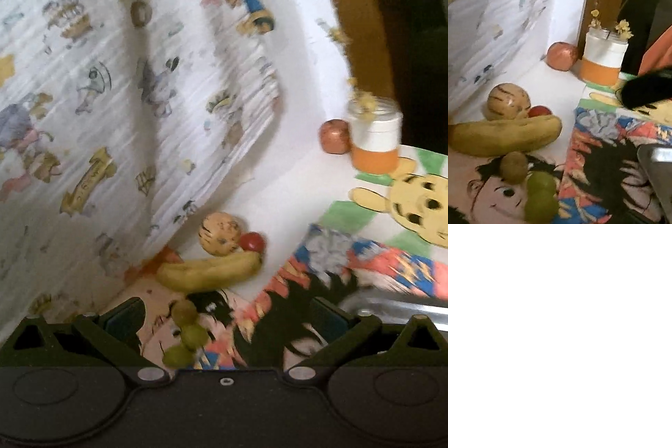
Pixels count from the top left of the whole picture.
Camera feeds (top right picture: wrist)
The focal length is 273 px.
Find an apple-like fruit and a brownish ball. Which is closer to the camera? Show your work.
Apple-like fruit: pixel (562, 56), depth: about 52.0 cm
Brownish ball: pixel (514, 167), depth: about 23.5 cm
Depths: 23.5 < 52.0
Answer: brownish ball
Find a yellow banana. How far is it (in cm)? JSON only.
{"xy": [504, 136], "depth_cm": 26.4}
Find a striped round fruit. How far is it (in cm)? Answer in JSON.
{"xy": [509, 106], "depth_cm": 30.1}
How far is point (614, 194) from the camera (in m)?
0.253
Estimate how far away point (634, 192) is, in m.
0.259
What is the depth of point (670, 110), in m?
0.469
